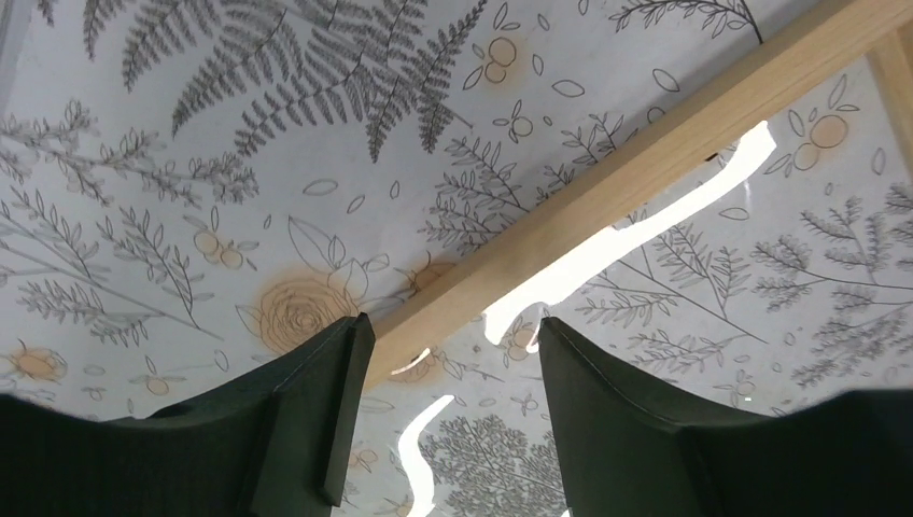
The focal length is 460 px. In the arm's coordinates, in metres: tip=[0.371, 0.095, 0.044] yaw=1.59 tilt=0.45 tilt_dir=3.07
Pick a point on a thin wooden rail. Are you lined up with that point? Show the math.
Thin wooden rail: pixel (834, 32)
Spot straight below the gripper: (449, 278)
Offset right in the picture ≈ 0.114 m
Offset up in the picture ≈ 0.085 m
Picture right, in the arm's axes = (cos(yaw), sin(yaw)) = (cos(1.59), sin(1.59)) = (-0.019, 1.000)
Picture up, in the arm's axes = (-sin(yaw), cos(yaw)) = (-1.000, -0.019)
Move = offset right × picture right + offset up × picture up = 0.114 × (-0.019, 1.000) + 0.085 × (-1.000, -0.019) = (-0.087, 0.112) m
New position = tip + move = (0.371, 0.095) + (-0.087, 0.112) = (0.284, 0.207) m
Distance to move = √((-0.087)² + 0.112²) = 0.142 m
Lined up (within 0.02 m)? 0.142 ≥ 0.02, so no
